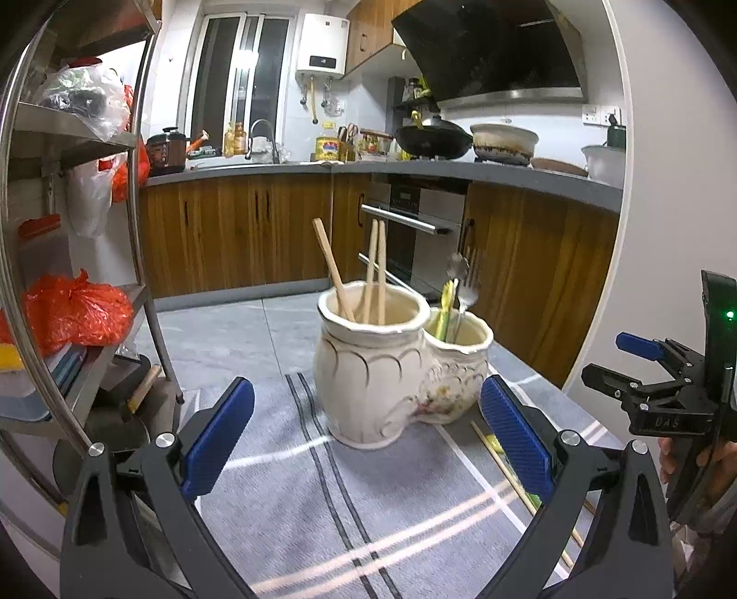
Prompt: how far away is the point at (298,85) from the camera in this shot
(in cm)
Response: 160.4 centimeters

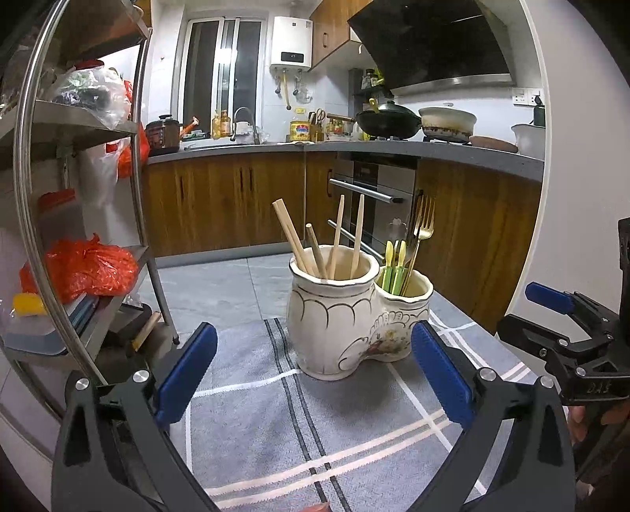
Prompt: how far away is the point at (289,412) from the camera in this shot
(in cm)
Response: 20.8 centimeters

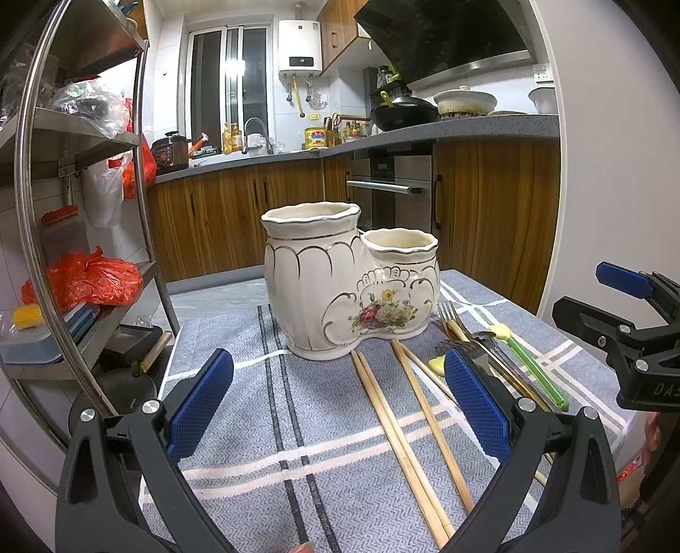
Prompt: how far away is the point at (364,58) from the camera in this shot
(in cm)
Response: 134.9 centimeters

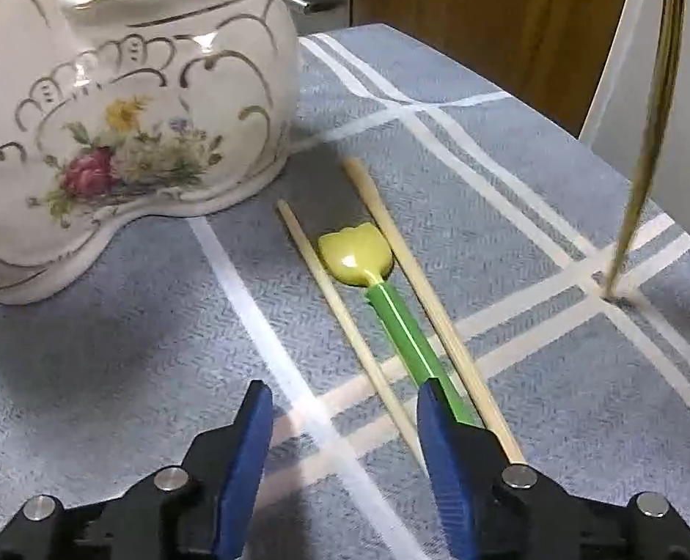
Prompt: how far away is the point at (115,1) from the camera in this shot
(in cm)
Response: 9.9 centimeters

